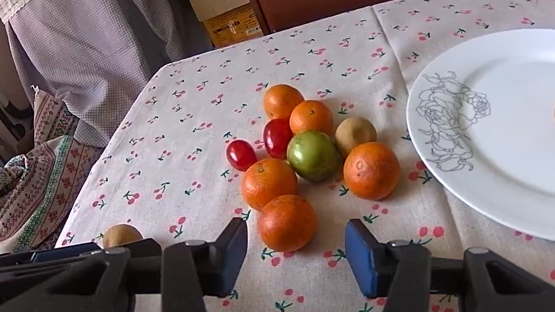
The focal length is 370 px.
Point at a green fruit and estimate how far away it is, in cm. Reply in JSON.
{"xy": [312, 155], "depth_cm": 20.7}
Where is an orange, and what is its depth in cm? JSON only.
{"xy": [288, 219], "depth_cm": 17.6}
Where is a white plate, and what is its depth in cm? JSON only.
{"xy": [481, 124], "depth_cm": 20.3}
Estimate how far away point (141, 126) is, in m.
0.358
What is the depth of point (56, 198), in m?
0.433
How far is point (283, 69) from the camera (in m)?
0.350
